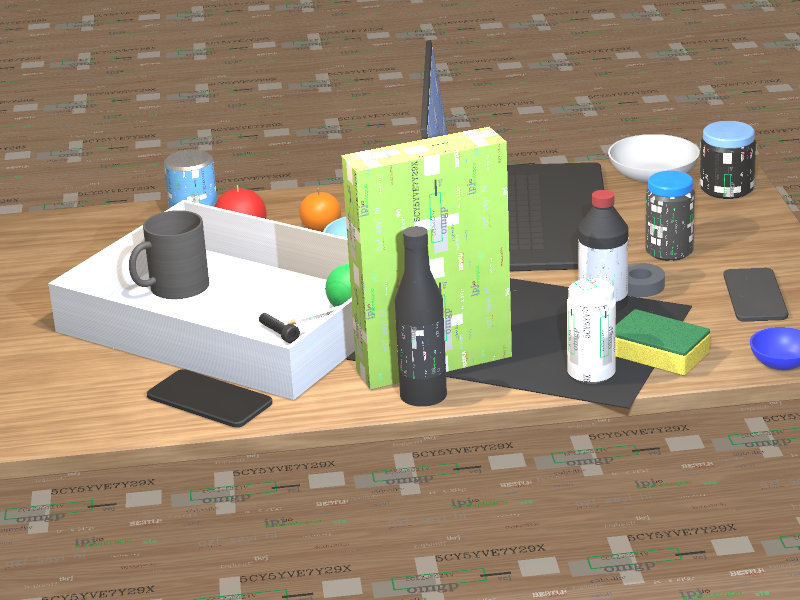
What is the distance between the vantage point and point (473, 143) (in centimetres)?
237.0

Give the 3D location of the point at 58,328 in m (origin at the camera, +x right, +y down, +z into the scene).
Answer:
(-0.470, 0.039, 2.633)

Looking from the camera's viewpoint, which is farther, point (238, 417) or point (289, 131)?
point (289, 131)

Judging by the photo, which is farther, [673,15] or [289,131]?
[673,15]

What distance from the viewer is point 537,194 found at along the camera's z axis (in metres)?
2.93

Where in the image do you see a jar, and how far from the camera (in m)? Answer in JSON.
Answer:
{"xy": [670, 215], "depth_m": 2.702}

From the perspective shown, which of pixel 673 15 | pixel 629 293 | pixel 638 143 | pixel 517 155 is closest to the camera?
pixel 629 293

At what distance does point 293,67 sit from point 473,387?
378.5 centimetres

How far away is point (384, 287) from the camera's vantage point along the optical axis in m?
2.40

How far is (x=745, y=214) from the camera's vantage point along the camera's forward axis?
2.87 meters

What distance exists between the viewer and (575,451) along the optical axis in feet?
13.20

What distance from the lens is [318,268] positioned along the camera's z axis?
2.73m

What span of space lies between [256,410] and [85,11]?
453.6 centimetres

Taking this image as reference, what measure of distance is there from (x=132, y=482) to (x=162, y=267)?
1.41 m

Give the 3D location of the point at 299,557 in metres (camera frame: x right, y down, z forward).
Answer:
(-0.196, 0.502, 3.734)

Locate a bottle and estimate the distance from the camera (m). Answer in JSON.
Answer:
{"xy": [420, 326], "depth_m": 2.364}

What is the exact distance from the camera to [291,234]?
273.1 cm

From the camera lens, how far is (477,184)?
238.3 centimetres

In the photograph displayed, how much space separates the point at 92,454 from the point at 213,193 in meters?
0.64
